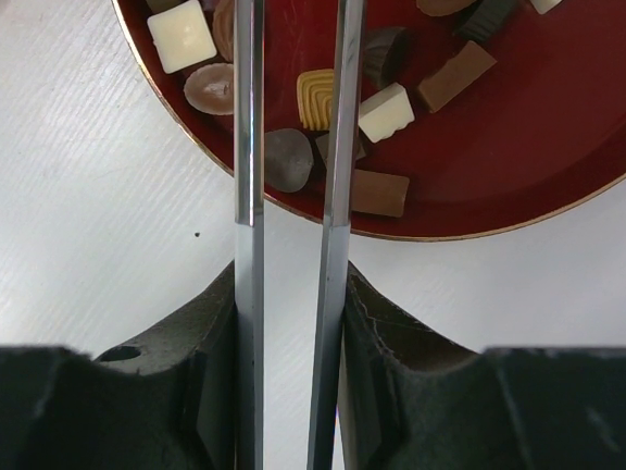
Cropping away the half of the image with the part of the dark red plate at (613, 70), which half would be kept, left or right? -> left
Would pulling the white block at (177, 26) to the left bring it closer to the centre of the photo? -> no
